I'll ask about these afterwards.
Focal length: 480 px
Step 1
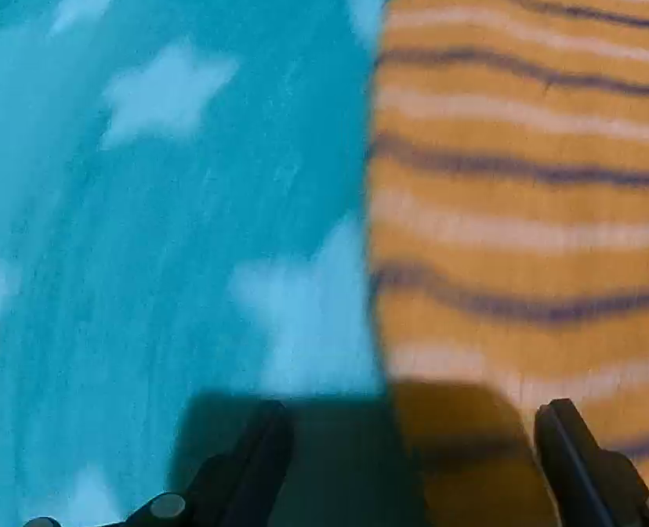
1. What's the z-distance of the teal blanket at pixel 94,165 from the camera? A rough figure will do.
About 163 mm.
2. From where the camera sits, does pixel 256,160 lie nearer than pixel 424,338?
No.
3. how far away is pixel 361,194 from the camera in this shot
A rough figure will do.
About 140 mm.
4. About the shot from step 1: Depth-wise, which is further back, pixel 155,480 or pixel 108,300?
Pixel 108,300.
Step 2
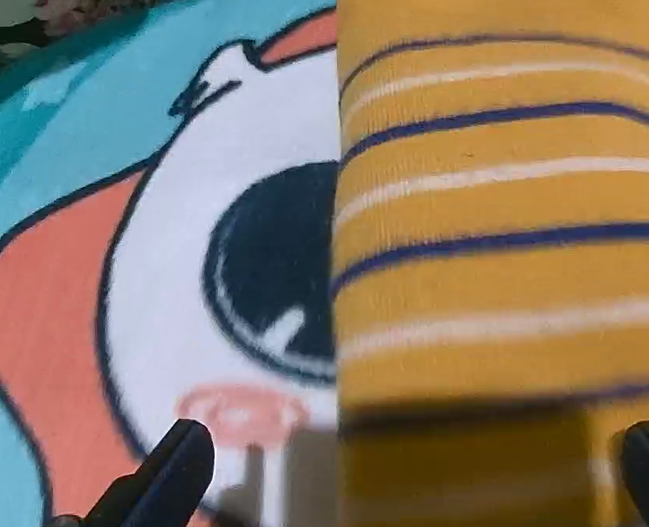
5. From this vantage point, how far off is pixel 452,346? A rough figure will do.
About 111 mm.
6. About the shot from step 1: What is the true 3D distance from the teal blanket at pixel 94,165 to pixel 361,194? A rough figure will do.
About 101 mm.
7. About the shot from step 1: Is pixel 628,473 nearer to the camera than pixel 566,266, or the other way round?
Pixel 628,473.
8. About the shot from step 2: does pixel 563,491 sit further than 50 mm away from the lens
Yes.
